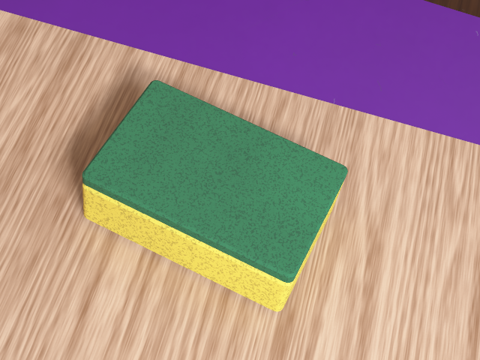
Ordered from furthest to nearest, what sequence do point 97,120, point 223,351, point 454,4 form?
point 454,4 > point 97,120 > point 223,351

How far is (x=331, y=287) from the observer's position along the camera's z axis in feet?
1.136

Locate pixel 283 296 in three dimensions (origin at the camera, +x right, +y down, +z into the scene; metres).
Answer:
(0.017, 0.045, 0.324)

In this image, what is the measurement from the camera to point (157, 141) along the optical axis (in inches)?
13.31

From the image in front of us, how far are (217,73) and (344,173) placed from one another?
96mm

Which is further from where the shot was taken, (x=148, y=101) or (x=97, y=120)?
(x=97, y=120)

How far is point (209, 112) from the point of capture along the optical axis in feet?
1.149

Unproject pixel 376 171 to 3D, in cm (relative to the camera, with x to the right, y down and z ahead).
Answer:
(6.2, -0.4, 38.4)

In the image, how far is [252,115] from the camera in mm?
393

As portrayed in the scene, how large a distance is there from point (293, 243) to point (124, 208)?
0.219 ft

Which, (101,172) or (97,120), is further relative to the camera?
(97,120)

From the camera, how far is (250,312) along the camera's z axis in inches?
13.19

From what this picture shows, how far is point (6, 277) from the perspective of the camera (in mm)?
330

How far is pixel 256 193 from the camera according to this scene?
330 mm

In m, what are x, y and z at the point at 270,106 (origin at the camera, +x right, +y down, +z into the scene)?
(0.014, -0.035, 0.398)

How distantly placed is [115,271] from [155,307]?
2.3cm

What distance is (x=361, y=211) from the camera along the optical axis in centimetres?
37.0

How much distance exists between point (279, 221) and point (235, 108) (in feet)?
0.288

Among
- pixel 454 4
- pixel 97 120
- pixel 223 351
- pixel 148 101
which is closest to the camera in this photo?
pixel 223 351

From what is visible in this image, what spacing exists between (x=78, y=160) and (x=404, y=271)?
148 millimetres

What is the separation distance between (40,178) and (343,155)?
0.136m

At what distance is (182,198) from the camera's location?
1.063 feet
